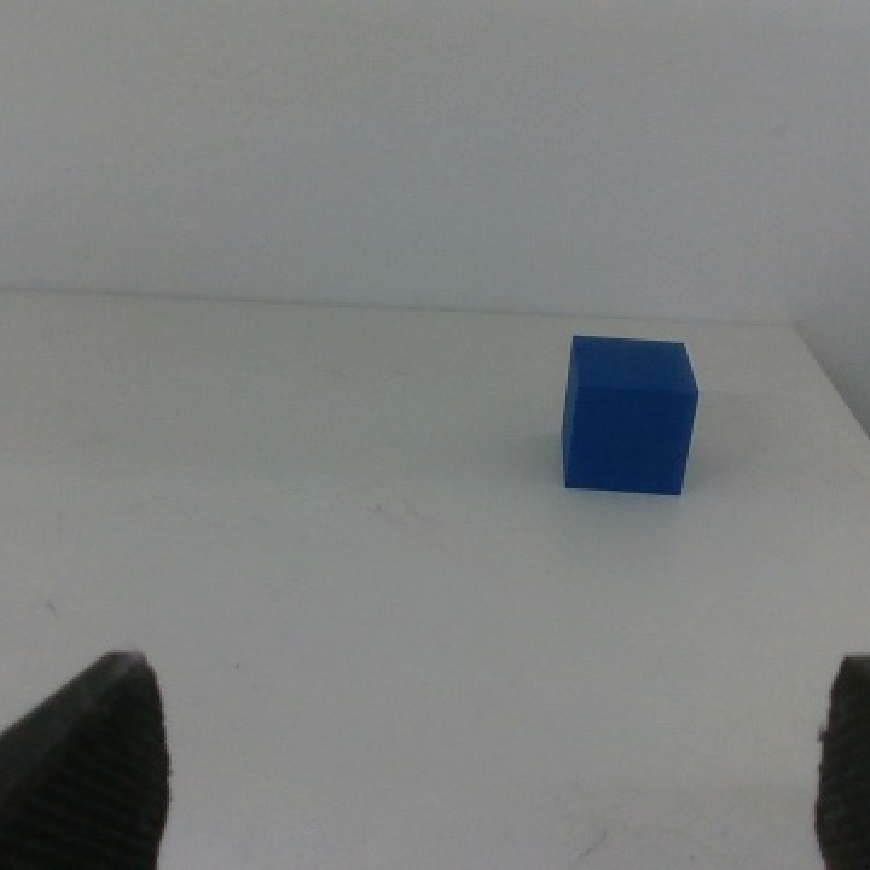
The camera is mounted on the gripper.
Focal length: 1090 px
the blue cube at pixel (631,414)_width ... 0.053 m
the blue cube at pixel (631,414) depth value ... 0.450 m
